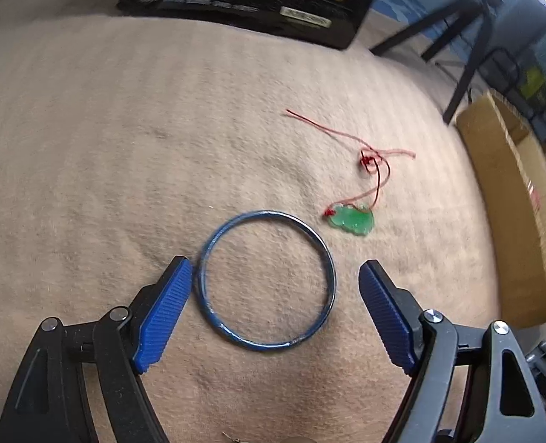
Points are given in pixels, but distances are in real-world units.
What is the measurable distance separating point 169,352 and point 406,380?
142 millimetres

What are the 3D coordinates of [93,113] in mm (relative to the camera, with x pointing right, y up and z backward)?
(-110, 62, -122)

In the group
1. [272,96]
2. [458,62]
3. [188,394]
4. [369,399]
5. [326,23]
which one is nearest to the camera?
[188,394]

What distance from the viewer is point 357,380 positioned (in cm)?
12.3

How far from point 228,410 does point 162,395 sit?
0.032m

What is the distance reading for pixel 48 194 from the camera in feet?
0.335

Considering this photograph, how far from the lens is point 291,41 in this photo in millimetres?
195

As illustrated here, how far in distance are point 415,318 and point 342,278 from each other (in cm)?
6.7

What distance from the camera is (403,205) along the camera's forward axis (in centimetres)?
17.1

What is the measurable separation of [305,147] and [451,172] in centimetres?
15.8

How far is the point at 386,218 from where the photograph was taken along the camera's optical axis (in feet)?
0.533

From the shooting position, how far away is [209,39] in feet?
0.548

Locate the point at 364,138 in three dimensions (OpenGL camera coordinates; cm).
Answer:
(6.8, 6.1, -17.9)

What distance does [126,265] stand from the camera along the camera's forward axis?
0.109 m

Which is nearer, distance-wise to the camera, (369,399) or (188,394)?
(188,394)

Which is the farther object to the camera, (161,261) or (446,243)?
(446,243)

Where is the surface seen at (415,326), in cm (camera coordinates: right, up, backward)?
(4.4, -3.4, -6.9)

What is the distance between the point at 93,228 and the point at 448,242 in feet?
0.778

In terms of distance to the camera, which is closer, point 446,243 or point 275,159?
point 275,159

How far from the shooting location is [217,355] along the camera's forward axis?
0.359 feet

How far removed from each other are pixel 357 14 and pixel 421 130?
0.419ft

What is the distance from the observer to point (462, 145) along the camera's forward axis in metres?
0.236

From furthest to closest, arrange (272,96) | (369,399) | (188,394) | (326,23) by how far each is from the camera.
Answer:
1. (326,23)
2. (272,96)
3. (369,399)
4. (188,394)
